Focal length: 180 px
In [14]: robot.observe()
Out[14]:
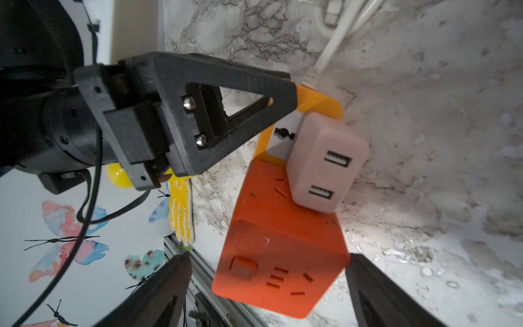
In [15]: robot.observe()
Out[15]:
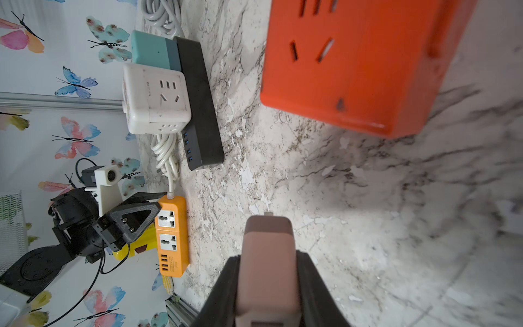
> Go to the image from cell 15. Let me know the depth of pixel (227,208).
251 mm
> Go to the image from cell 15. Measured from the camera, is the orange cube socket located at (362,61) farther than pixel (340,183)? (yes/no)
no
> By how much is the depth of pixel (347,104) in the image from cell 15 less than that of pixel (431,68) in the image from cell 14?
46 mm
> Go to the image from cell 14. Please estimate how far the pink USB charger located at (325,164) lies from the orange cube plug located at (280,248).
42 mm
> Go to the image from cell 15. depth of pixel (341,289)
140 mm
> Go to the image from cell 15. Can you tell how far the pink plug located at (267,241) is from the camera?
86 mm
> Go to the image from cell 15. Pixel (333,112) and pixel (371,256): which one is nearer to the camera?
pixel (333,112)
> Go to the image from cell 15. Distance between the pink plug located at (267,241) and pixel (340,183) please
71 mm
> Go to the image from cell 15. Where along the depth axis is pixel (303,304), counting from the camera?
69 mm
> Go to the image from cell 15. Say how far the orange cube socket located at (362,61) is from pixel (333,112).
16 mm
